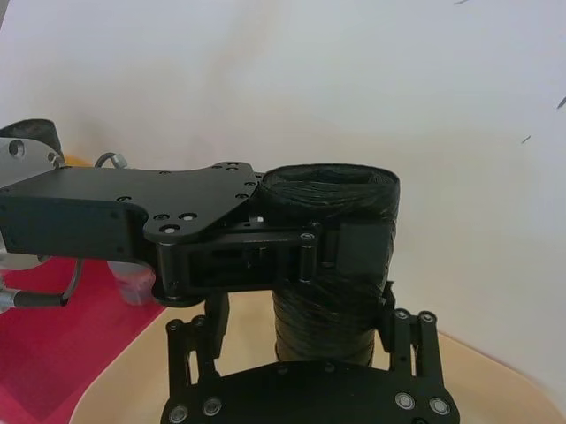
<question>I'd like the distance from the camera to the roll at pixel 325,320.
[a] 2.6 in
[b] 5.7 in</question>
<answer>b</answer>
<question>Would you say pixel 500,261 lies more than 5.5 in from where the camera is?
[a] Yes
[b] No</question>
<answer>a</answer>
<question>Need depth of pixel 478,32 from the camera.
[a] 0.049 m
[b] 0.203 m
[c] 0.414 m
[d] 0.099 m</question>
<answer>b</answer>
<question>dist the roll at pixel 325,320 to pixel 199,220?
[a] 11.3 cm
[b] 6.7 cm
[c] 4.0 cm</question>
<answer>b</answer>
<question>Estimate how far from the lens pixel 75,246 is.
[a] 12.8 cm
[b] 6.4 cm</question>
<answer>a</answer>
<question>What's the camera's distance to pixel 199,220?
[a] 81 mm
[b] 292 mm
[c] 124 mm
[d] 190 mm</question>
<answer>c</answer>
